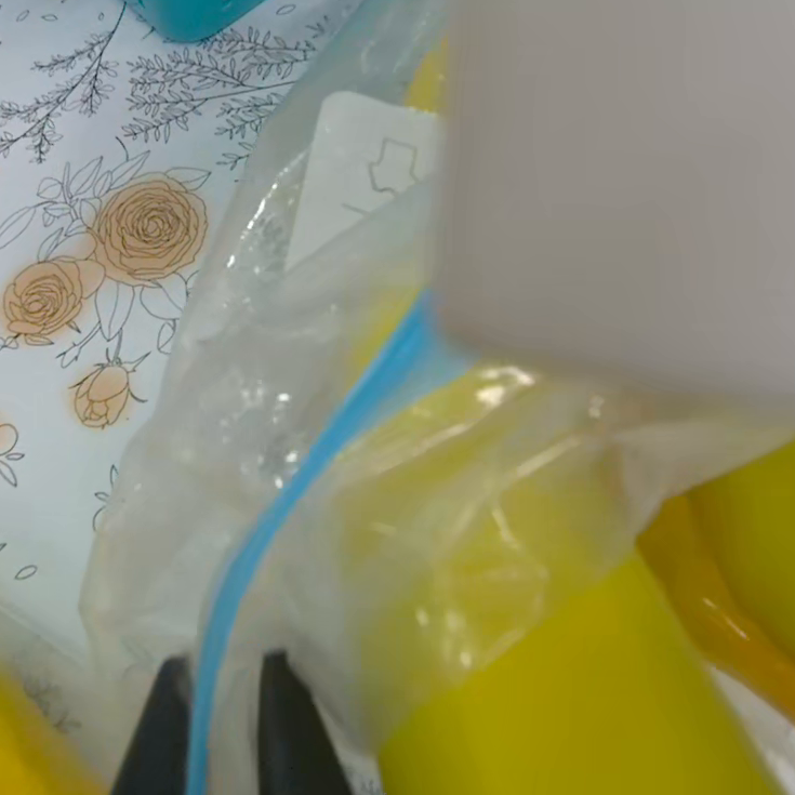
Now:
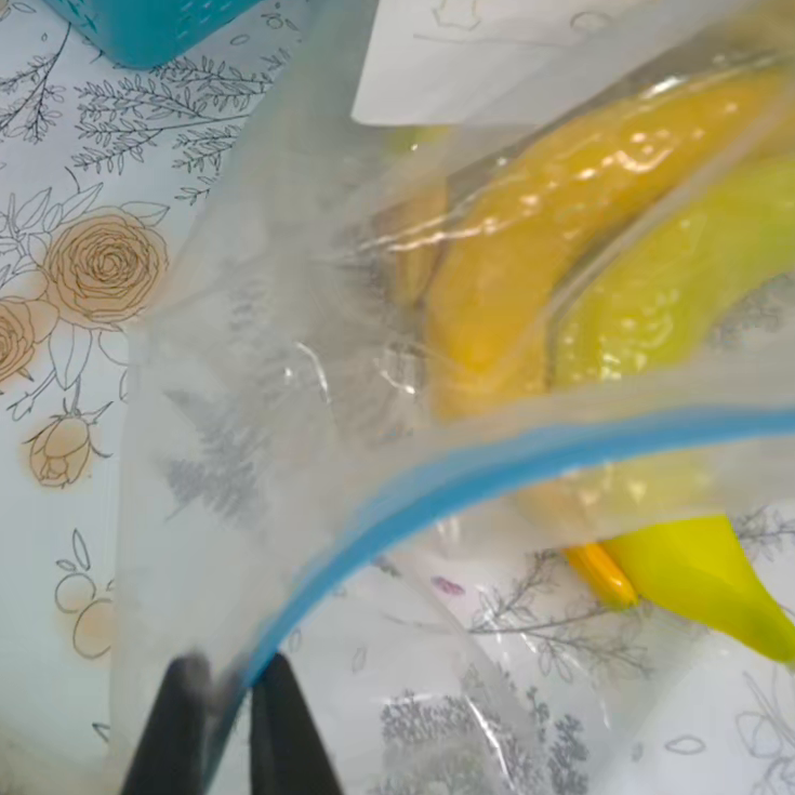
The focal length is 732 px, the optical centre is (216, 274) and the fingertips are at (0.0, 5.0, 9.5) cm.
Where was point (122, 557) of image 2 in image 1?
[151, 493]
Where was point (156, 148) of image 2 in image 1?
[200, 117]
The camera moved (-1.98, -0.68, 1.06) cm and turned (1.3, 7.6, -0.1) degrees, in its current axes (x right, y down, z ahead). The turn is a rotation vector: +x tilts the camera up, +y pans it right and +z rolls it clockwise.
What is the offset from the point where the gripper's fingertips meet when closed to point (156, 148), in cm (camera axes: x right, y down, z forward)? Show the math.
Same point in image 1: (200, 117)
Lens distortion: small
Without the rotation = (200, 117) rotated by (-1.3, -7.6, 0.1) degrees = (103, 132)
Shift in x = 103 - 156 = -53 px
Pixels from centre = 103 - 216 = -113 px
Depth = (focal length * move right - pixels from centre * move ahead) / shift = (732 * (-1.98) - (-113) * 1.06) / (-53) = (-1449.36 - (-119.78)) / (-53) = -1329.58 / (-53) = 25.1 cm
Right of the camera: about -2.1 cm
Down from the camera: about -4.1 cm
From the fingertips = (right, down, depth) - fingertips = (-2.1, -4.1, 25.1) - (0.0, 5.0, 9.5) = (-2.1, -9.1, 15.6) cm
Between the fingers? no
